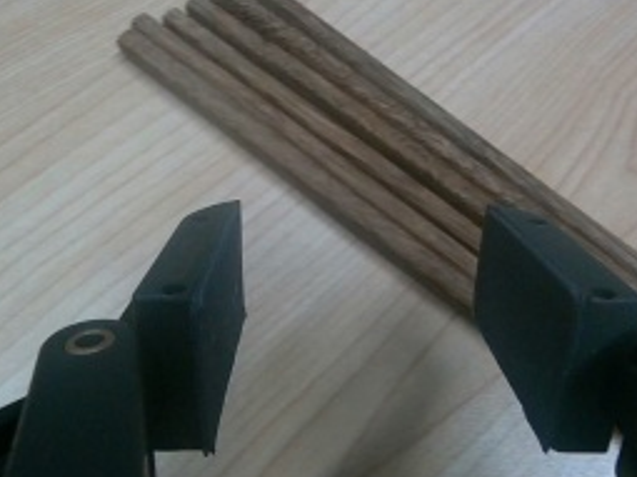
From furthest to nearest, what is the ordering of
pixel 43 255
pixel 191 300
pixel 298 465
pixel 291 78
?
pixel 291 78
pixel 43 255
pixel 298 465
pixel 191 300

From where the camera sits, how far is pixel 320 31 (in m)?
0.16

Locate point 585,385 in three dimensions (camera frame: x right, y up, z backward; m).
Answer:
(0.036, -0.020, -0.073)

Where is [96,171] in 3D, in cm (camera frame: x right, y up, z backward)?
(-5.9, 1.8, -14.3)

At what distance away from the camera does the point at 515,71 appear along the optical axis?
16.0 centimetres

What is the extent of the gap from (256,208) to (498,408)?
0.239ft

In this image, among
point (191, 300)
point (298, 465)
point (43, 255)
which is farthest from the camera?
point (43, 255)

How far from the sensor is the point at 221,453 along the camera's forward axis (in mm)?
111

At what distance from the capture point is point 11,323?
0.12 metres

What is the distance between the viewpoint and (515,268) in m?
0.09

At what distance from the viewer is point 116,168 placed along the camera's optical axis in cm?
14.4

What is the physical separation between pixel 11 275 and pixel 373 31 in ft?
0.41

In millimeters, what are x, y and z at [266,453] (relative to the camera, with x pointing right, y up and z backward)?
(-11, -44, -111)

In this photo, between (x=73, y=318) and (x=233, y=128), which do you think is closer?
(x=73, y=318)

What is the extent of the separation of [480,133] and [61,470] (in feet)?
0.43

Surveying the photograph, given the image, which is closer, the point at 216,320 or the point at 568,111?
the point at 216,320

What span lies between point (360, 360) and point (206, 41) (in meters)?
0.10

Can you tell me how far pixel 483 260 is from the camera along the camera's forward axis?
0.313ft

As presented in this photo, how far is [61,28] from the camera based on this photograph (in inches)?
6.64

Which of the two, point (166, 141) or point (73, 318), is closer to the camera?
point (73, 318)

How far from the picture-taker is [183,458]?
0.362 feet
